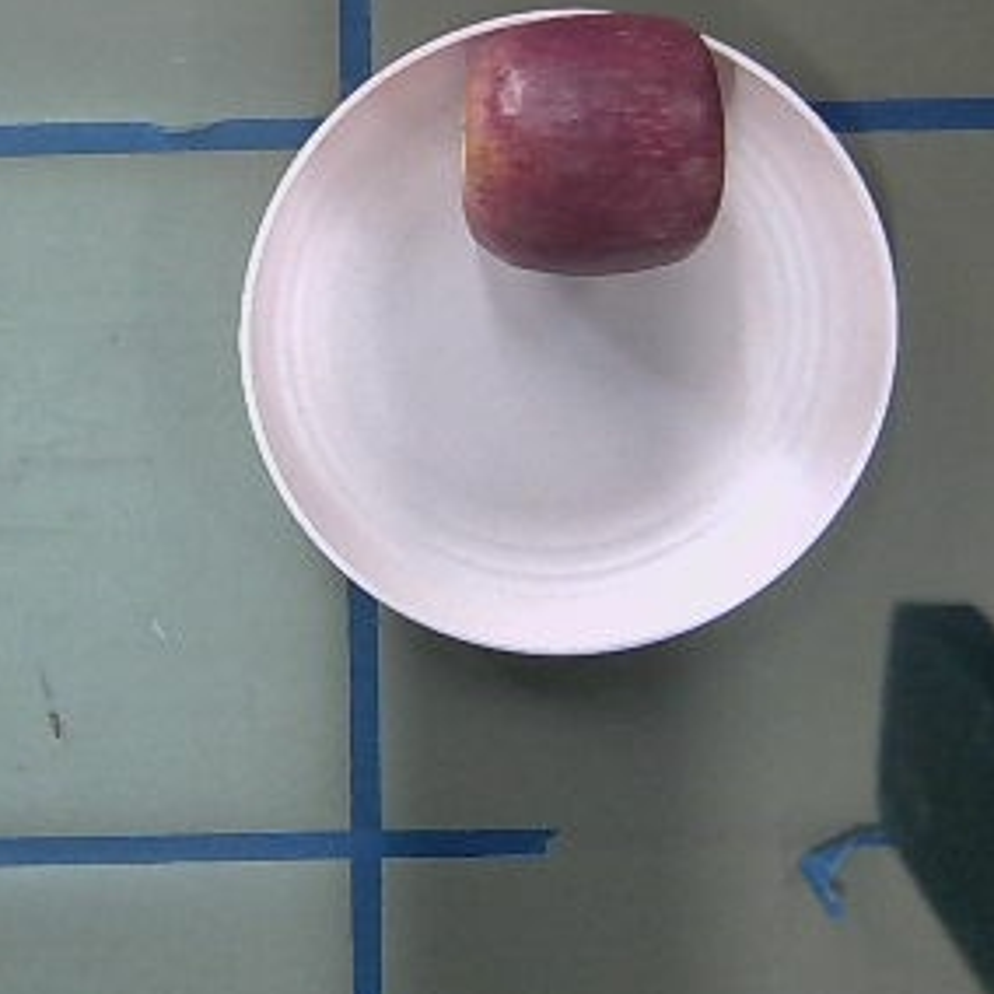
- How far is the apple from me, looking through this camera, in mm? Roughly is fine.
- 436 millimeters.
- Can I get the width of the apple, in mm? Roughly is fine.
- 69 millimeters.
